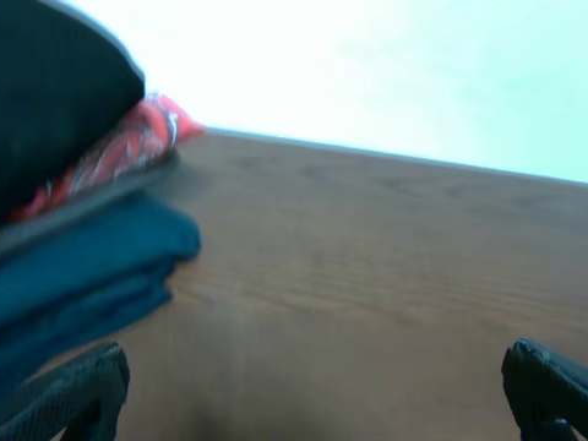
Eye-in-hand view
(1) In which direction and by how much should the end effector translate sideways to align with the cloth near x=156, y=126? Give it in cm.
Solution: 12.8 to the left
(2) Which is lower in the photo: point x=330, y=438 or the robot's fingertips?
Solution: point x=330, y=438
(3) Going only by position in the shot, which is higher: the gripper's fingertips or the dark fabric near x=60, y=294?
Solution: the dark fabric near x=60, y=294
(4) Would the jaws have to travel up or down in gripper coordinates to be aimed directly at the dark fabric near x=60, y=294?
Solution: down
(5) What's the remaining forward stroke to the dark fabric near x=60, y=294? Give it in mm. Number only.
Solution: 126
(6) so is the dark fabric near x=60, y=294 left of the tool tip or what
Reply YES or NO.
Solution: YES
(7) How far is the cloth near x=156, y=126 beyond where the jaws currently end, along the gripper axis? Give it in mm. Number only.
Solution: 245
